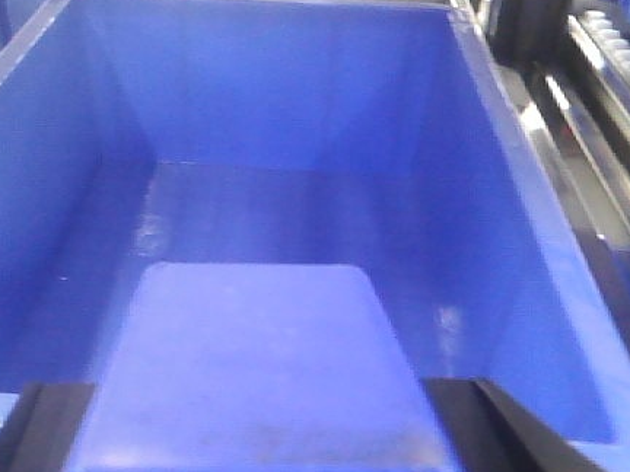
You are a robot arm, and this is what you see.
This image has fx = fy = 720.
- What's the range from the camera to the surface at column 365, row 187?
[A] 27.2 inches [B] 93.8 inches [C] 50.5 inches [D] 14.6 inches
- A
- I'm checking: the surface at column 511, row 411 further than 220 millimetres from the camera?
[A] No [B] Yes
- A
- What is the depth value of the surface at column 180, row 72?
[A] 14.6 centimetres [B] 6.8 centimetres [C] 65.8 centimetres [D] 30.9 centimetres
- C
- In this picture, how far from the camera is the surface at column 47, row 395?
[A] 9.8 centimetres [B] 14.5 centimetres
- A
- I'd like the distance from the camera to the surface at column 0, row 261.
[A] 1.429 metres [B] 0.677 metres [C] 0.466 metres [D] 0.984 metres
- C
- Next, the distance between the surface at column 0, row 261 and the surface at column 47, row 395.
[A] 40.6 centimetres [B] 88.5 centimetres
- A
